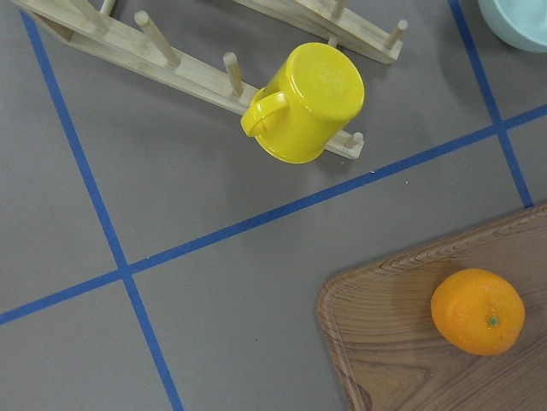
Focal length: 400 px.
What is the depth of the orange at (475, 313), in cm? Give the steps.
Real size ≈ 7.0 cm
Endpoints: (457, 346), (498, 276)
Size in pixels = √((498 - 457)² + (346 - 276)²) = 81 px
Depth = focal length · real size / size in pixels = 400 · 7.0 / 81 = 34.6 cm
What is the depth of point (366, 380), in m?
0.383
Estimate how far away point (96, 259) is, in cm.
38.9
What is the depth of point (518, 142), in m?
0.398
